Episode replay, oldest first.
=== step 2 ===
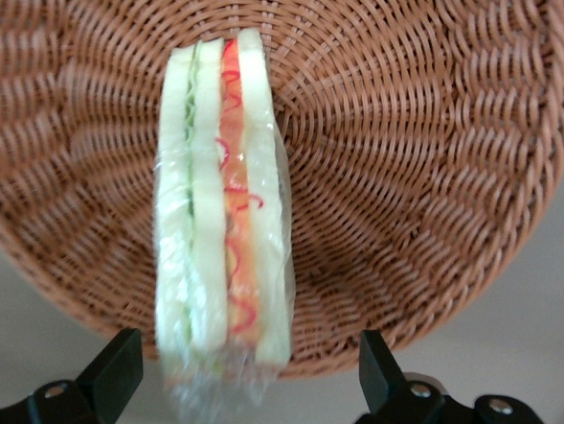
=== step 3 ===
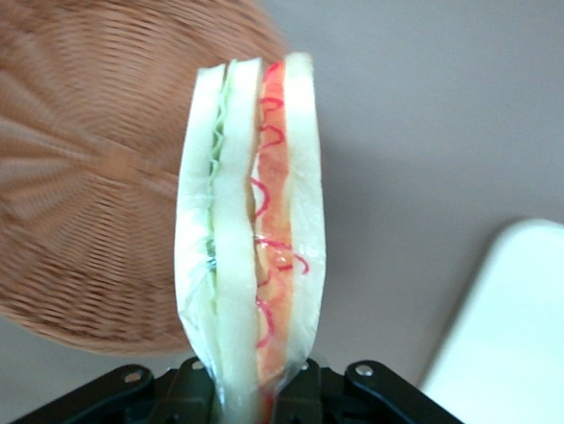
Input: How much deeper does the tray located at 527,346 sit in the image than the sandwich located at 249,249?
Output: 219 millimetres.
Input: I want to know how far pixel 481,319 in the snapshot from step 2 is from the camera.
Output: 260 millimetres.
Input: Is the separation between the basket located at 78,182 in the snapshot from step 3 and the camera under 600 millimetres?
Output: Yes.
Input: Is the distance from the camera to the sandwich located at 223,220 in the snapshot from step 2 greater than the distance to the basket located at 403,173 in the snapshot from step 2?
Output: No.
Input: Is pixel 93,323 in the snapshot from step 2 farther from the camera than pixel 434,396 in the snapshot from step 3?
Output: No.
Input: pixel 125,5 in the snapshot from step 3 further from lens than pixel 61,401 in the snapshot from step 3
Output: Yes.
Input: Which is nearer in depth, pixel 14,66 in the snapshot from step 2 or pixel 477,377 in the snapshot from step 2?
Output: Pixel 14,66 in the snapshot from step 2.
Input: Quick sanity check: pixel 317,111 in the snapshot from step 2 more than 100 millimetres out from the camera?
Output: Yes.
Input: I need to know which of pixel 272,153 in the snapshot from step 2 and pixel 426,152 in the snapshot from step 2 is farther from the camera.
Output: Pixel 426,152 in the snapshot from step 2.
